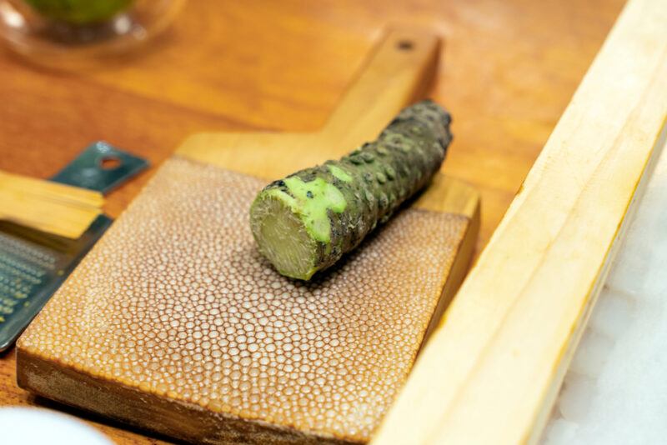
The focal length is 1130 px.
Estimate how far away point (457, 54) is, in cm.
55.8
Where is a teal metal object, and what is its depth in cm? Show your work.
Location: (101, 168)
Endpoints: (51, 178), (147, 161)
Size in pixels = √((147 - 51)² + (178 - 161)²) = 97 px
Real size ≈ 4.1 cm
Distance from the camera = focal length · real size / size in pixels = 1130 · 4.1 / 97 = 47.8 cm
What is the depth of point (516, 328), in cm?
32.9
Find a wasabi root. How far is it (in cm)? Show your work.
Location: (348, 194)
Endpoints: (263, 254), (450, 121)
Size in pixels = √((450 - 263)² + (254 - 121)²) = 229 px
Real size ≈ 8.0 cm
Distance from the camera = focal length · real size / size in pixels = 1130 · 8.0 / 229 = 39.5 cm
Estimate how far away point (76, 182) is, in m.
0.460
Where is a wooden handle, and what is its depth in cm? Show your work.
Location: (384, 87)
Endpoints: (331, 147), (431, 34)
Size in pixels = √((431 - 331)² + (147 - 34)²) = 151 px
Real size ≈ 6.7 cm
Distance from the camera = focal length · real size / size in pixels = 1130 · 6.7 / 151 = 50.1 cm
